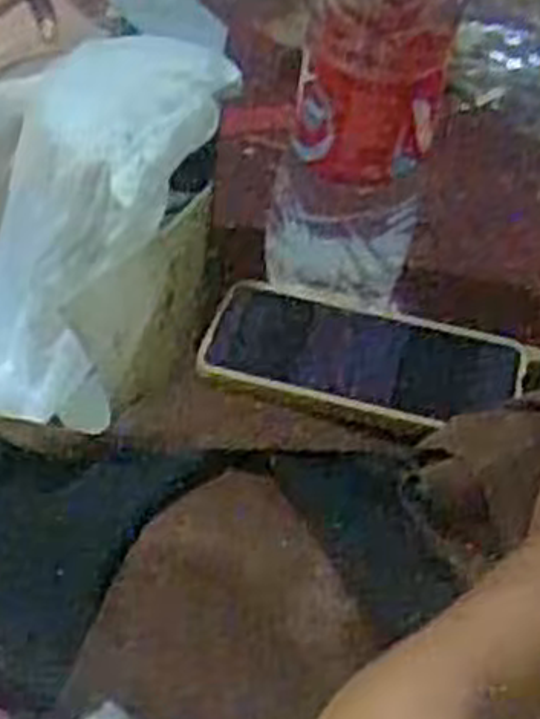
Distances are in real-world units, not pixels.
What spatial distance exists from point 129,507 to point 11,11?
1.072 feet

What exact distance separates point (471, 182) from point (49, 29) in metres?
0.357

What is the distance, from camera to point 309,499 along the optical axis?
1.993 feet

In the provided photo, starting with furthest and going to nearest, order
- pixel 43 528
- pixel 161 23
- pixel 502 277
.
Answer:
pixel 161 23 > pixel 502 277 > pixel 43 528

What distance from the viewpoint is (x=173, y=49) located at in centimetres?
73.3

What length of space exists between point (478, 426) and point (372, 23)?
22.6 centimetres

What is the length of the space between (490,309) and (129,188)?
408 millimetres

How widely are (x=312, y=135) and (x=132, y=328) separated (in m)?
0.156

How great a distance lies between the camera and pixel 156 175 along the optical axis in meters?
0.633

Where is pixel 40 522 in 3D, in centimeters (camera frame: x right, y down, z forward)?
(-12.1, 8.6, 63.5)

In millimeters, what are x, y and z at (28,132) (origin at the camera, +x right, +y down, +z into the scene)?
(-144, -135, 727)

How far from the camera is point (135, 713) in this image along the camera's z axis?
56.9 cm

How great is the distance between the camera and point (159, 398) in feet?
2.127

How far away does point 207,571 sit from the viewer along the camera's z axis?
0.592 meters

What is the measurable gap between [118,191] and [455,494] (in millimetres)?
231

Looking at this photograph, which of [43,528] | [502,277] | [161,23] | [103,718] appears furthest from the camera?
[161,23]

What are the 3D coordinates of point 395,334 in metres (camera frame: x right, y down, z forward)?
(0.070, -0.014, 0.699)

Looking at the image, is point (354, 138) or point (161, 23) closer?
point (354, 138)

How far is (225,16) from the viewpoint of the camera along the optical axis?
113.8cm

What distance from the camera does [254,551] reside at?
1.955ft

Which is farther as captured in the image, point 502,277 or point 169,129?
point 502,277

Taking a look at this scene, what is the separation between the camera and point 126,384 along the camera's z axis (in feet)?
2.136
